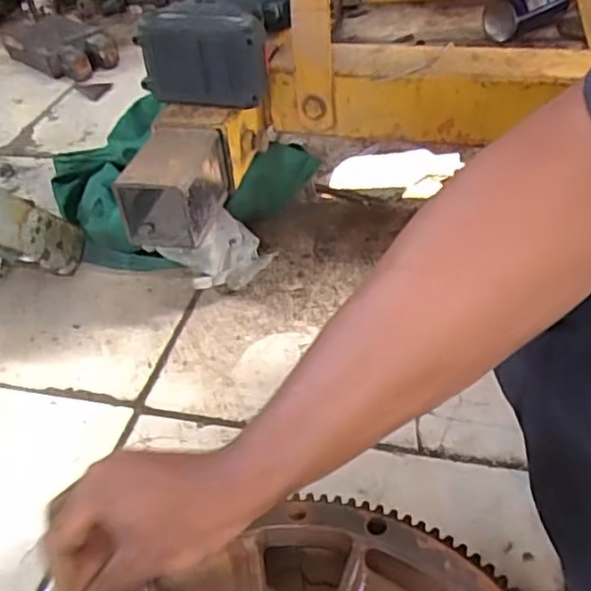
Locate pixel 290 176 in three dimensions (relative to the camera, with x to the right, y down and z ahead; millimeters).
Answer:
(-6, -129, 718)

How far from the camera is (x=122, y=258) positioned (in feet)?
2.297

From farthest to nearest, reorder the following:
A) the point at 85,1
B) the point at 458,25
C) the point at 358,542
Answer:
the point at 85,1, the point at 458,25, the point at 358,542

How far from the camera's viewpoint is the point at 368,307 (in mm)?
341

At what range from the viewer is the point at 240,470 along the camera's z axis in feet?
1.174

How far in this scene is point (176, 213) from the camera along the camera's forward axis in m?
0.577

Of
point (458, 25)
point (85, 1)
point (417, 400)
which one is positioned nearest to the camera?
point (417, 400)

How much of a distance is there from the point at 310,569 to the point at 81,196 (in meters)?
0.546

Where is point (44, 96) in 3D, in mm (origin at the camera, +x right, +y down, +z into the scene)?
(-407, -322, 1064)

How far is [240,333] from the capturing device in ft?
2.036

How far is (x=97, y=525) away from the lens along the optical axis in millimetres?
366

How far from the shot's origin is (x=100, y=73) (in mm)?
1104

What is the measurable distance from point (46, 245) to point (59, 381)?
14.0 cm

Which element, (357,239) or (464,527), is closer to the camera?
(464,527)

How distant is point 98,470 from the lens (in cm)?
38.0

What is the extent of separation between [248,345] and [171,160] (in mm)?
180

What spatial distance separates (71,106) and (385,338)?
866mm

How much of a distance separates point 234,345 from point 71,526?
0.880 feet

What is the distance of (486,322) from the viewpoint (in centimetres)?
32.7

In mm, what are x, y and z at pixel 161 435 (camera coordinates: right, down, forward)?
(-110, 115, 534)

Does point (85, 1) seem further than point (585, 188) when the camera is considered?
Yes

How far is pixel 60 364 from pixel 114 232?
16.0 centimetres
